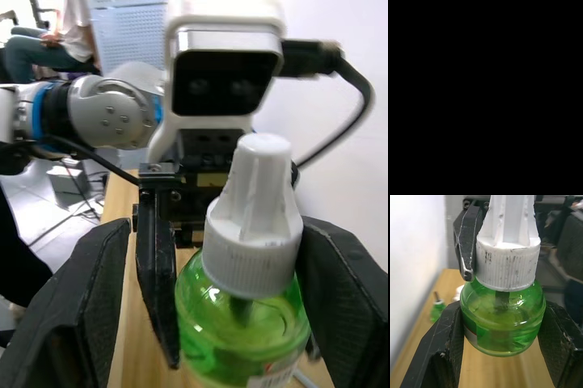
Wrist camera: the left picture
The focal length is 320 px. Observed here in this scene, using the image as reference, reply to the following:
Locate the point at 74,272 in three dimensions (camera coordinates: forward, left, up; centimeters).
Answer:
(6.9, 2.7, -1.7)

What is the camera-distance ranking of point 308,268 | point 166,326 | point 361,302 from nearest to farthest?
point 361,302 → point 308,268 → point 166,326

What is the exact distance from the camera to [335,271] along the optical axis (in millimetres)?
73

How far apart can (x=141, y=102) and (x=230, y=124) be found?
104mm

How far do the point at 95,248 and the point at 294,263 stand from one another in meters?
0.054

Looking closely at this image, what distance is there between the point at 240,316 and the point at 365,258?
4.2cm

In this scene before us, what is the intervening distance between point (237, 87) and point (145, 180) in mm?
61

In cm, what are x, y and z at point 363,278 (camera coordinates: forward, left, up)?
(6.6, -3.5, -1.7)

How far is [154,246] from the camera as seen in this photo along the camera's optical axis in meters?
0.134

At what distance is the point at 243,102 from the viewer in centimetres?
14.4

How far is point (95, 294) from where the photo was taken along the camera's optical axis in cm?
6.6

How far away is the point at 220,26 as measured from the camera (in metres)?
0.116

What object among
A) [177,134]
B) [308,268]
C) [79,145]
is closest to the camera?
[308,268]

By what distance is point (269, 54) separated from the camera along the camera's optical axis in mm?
117

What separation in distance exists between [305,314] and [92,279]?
6.5 cm

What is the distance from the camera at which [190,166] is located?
0.153 m

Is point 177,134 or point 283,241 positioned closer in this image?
point 283,241

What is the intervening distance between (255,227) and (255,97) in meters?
0.079

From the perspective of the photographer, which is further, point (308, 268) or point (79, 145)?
point (79, 145)

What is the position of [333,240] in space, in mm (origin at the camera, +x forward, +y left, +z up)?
(77, -33, -11)

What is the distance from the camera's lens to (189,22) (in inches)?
4.52

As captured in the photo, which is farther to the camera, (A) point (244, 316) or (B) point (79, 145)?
(B) point (79, 145)

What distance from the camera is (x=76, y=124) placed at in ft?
0.796
